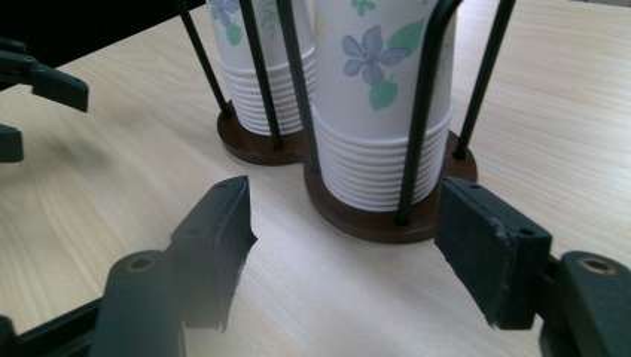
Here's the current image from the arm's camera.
Relative to the camera, the spot at pixel (607, 58) is deeper than the spot at pixel (427, 259) by 10.5cm.
In the real scene, the spot at pixel (311, 278) and the spot at pixel (607, 58) are separated by 31.6cm, point to point.
In this image, the depth of the spot at pixel (311, 278) is roughly 17.3cm.
Of the spot at pixel (244, 171) and the spot at pixel (514, 281), the more distant from the viewpoint is the spot at pixel (244, 171).
Looking through the camera, the spot at pixel (444, 87) is about 14.0cm away.
Straight-line distance, the spot at pixel (157, 265) to the spot at pixel (444, 87): 12.9cm.
